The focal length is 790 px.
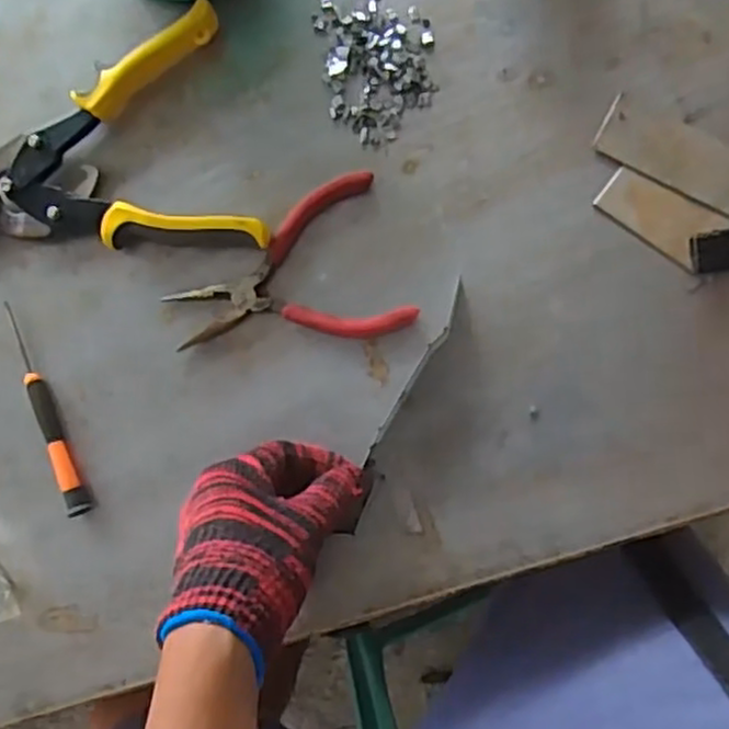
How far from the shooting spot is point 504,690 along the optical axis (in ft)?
1.69

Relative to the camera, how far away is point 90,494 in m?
0.50

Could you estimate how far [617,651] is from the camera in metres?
0.50

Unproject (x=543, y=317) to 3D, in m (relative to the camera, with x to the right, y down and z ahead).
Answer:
(0.108, -0.028, 0.488)

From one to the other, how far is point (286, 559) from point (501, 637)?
0.21 metres

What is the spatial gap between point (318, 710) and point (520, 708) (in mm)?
824

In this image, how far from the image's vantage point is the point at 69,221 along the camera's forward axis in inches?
19.71

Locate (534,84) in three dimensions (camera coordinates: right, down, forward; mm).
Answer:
(103, -171, 493)

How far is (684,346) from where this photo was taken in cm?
48.1

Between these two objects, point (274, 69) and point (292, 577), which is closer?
point (292, 577)

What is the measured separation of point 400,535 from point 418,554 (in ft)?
0.05

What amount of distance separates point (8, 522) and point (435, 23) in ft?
1.39

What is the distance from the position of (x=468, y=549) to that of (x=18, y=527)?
0.958 feet

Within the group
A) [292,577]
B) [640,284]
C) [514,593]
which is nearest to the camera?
[292,577]

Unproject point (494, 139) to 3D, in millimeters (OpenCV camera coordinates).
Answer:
(80, -138, 495)

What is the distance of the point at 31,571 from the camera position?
1.659ft

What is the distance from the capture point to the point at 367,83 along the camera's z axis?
0.50 metres

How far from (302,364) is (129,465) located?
128mm

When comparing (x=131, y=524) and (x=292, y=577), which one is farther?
(x=131, y=524)

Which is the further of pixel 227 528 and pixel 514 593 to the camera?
pixel 514 593

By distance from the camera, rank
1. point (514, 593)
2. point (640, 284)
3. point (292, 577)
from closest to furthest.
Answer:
point (292, 577), point (640, 284), point (514, 593)

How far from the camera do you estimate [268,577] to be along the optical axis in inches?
14.79

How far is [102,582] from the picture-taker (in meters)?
0.50
